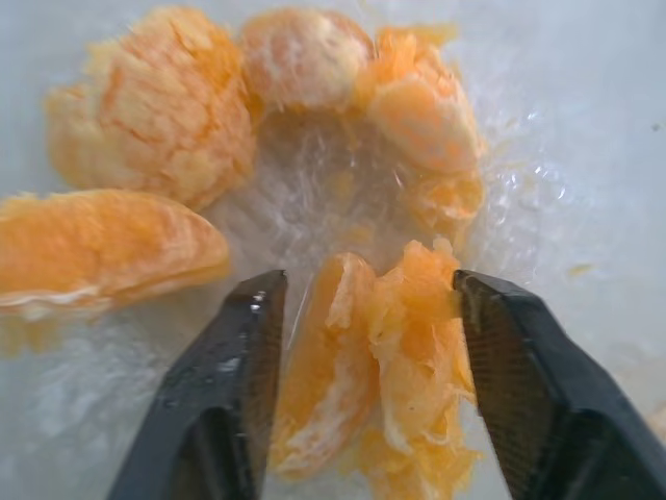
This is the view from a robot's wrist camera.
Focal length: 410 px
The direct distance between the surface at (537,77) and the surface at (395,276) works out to 10.1 centimeters.
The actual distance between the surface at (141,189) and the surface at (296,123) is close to 5.2 centimeters.
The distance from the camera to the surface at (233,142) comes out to 11.5 centimeters.
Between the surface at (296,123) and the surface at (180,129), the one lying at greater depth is the surface at (296,123).
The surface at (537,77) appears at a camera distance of 15.1 centimeters.
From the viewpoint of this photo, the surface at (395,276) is 11.2 centimeters away.
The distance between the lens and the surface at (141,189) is 10.6 centimeters.
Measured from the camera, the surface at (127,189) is 10.5 centimeters away.
